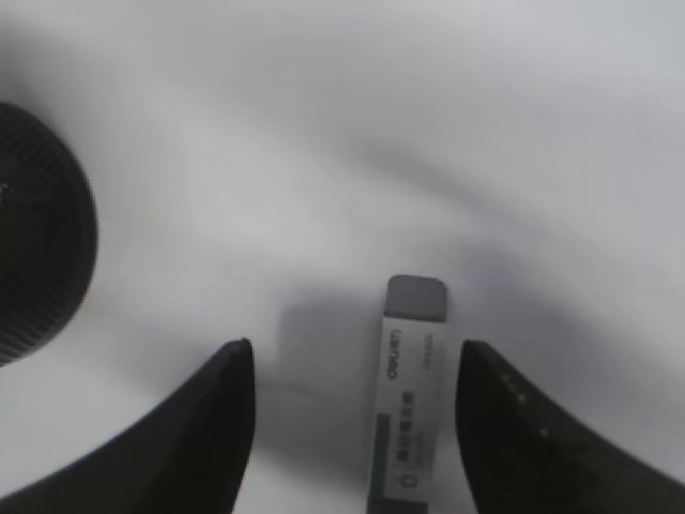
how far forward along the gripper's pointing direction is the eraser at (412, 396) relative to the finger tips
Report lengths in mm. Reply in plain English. In the gripper's forward direction, the gap from the tips to the eraser at (412, 396) measures 7 millimeters.
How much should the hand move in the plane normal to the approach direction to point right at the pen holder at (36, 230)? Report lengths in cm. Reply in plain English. The in-plane displacement from the gripper axis to the pen holder at (36, 230) amounts to 7.4 centimeters left and 3.0 centimeters up.
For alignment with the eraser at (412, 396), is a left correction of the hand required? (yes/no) no
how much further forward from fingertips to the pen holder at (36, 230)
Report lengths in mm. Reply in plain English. Along the tool axis, the pen holder at (36, 230) sits beyond the tool tip by 15 millimeters.
